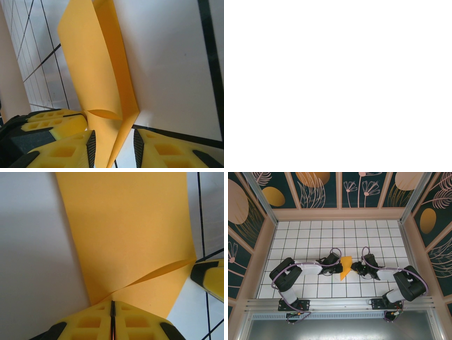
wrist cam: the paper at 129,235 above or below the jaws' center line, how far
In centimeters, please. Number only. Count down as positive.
-4.2

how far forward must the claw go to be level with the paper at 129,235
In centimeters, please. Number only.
2.8

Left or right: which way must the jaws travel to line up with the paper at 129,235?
right

